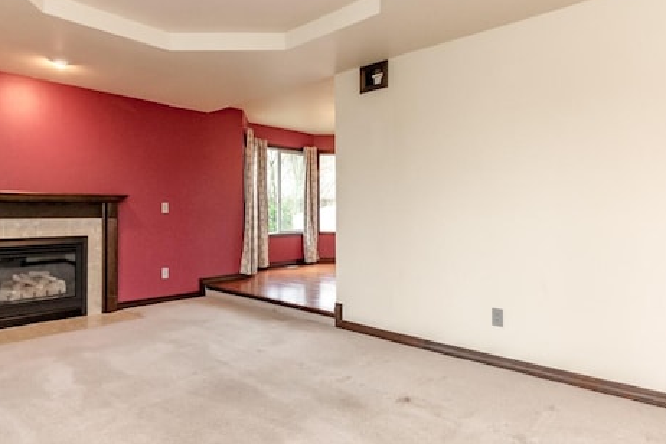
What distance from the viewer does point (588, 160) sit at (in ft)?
9.11

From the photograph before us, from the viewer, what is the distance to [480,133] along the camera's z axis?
10.5 feet

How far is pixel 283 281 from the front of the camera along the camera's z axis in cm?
564

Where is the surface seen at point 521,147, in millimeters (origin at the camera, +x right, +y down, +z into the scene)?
(1268, -505, 3023)

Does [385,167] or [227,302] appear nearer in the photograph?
[385,167]

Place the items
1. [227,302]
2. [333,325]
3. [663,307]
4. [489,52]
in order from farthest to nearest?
[227,302] > [333,325] > [489,52] > [663,307]

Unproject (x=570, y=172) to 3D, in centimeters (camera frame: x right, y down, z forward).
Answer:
(149, -31, 284)

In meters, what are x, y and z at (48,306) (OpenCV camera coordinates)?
(-2.87, 0.85, 4.01)

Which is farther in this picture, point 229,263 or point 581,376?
point 229,263

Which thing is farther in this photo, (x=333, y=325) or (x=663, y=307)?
(x=333, y=325)

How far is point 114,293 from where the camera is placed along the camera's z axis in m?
4.41

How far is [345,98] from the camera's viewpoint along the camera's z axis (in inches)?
156

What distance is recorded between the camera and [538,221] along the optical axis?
2.96 m

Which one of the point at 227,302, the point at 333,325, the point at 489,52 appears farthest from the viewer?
the point at 227,302

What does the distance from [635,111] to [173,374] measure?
325 cm

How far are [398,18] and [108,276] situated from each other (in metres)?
3.76

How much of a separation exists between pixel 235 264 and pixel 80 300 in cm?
210

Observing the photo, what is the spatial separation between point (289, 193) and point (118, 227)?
333 centimetres

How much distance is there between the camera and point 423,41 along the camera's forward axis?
3.30m

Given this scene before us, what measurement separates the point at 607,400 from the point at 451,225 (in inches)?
55.8

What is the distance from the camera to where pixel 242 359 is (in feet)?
9.95

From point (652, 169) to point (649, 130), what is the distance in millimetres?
223

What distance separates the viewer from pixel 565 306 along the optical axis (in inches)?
112
